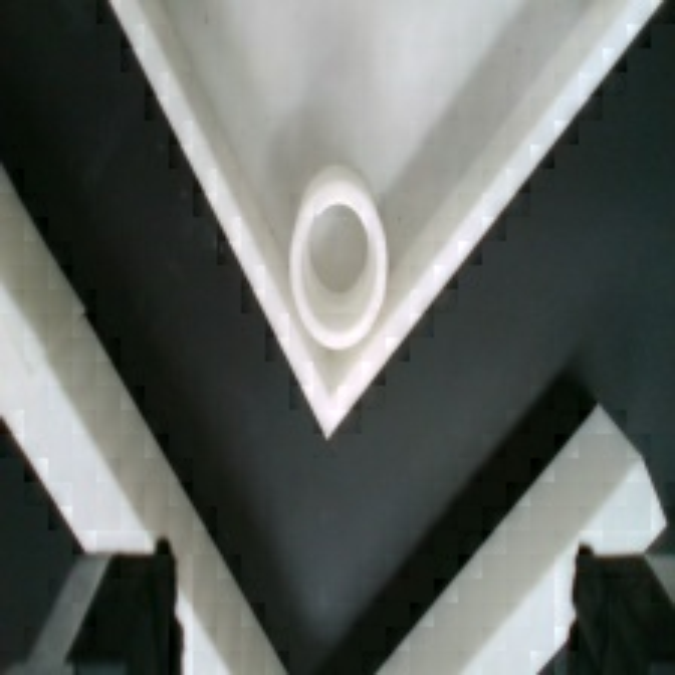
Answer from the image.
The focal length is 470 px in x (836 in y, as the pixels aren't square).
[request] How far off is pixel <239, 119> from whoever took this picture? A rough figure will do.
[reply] ~18 cm.
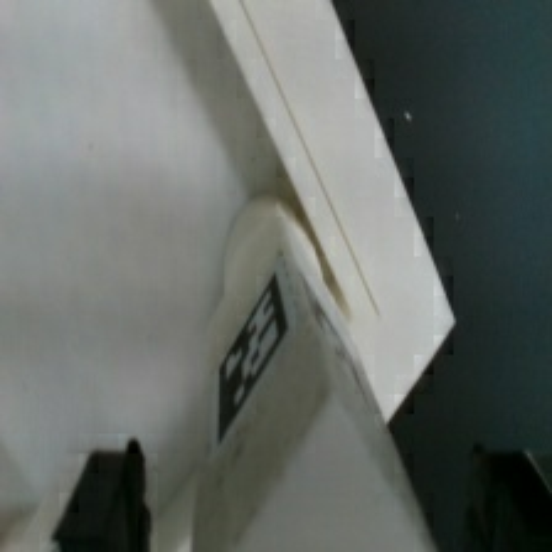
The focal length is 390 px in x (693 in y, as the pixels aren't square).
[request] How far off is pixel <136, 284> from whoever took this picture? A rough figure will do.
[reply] ~14 cm.
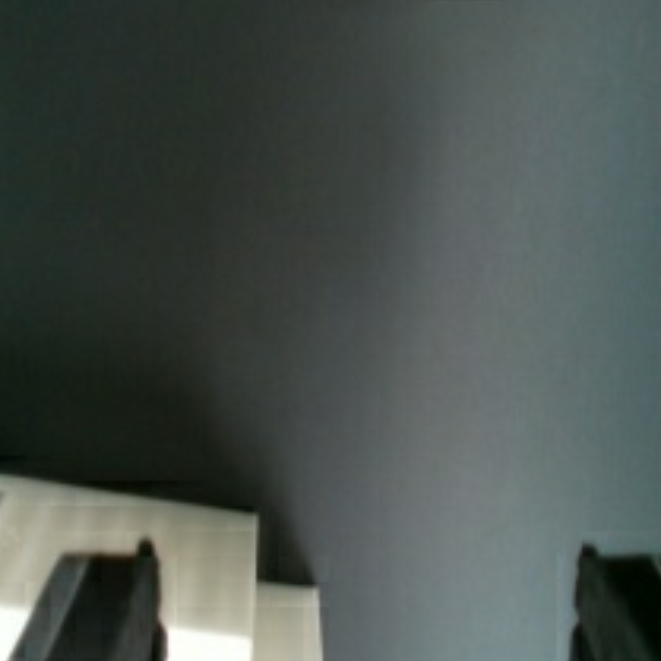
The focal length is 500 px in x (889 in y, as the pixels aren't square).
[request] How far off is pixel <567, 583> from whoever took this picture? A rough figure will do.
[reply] ~17 cm.
